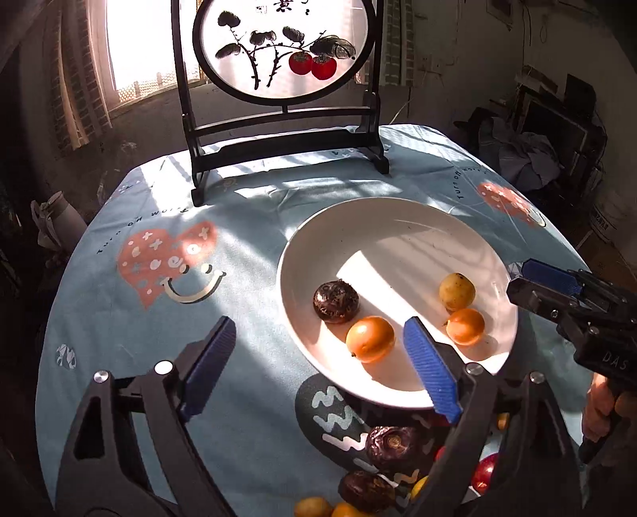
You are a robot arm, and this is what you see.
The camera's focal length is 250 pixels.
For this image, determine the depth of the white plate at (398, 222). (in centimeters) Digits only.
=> 31.0
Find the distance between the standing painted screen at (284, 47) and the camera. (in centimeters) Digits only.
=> 29.3
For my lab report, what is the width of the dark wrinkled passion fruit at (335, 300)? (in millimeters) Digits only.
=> 42
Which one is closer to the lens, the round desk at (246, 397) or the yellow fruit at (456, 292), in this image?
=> round desk
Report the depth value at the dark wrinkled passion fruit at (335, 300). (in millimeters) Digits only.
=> 211
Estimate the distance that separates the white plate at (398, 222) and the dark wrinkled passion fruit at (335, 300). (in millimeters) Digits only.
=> 157
